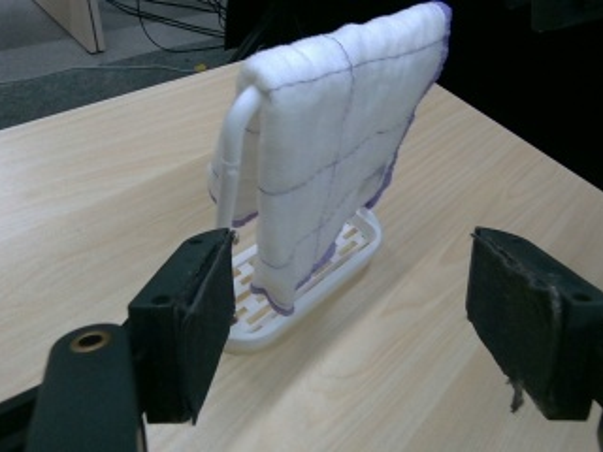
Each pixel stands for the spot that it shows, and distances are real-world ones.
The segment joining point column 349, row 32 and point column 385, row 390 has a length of 23 cm.
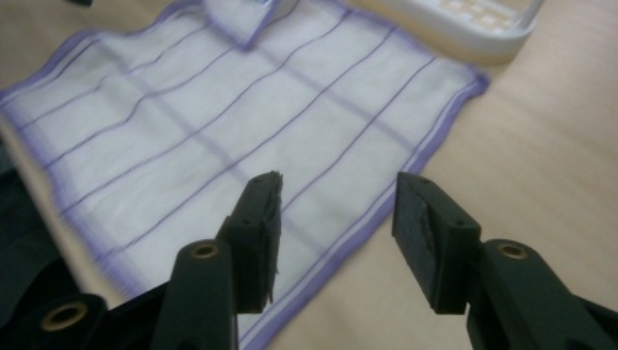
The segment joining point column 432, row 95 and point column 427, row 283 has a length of 19 cm.
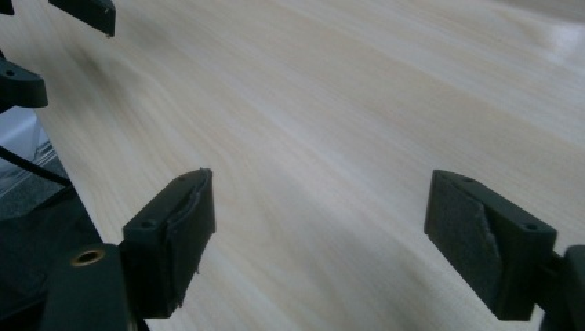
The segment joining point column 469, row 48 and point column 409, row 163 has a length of 9 cm.
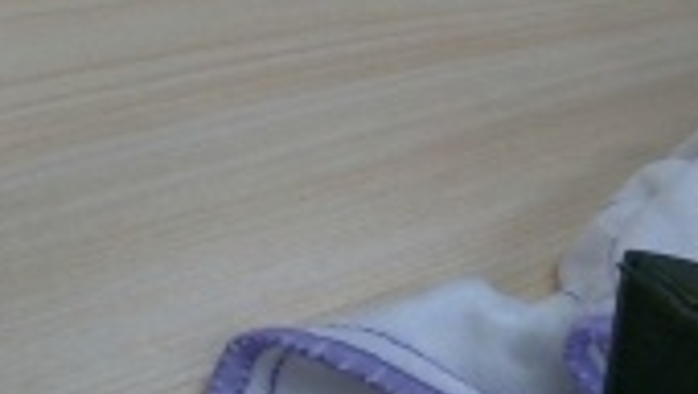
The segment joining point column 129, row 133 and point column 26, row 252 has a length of 4 cm.
